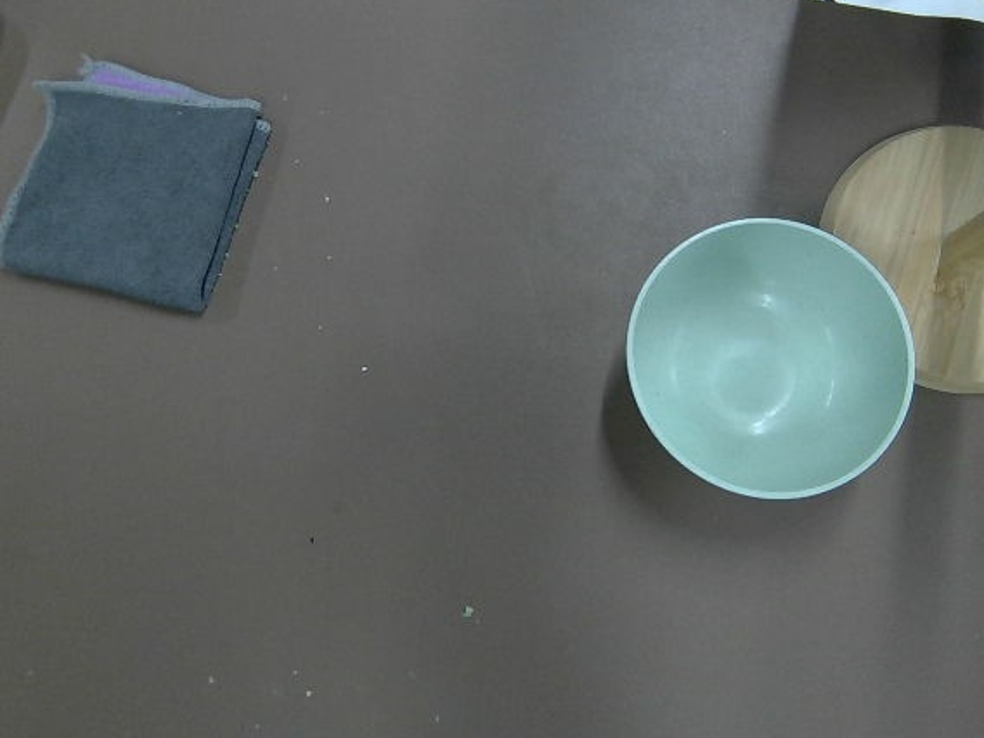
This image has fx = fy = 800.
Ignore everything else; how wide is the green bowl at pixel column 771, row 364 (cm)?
Roughly 13.4 cm.
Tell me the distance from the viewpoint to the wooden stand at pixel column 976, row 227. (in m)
Roughly 0.394 m.
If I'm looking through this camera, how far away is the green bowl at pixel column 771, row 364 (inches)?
Roughly 16.6 in.
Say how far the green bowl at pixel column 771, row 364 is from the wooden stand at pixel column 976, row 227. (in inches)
Roughly 4.7 in.
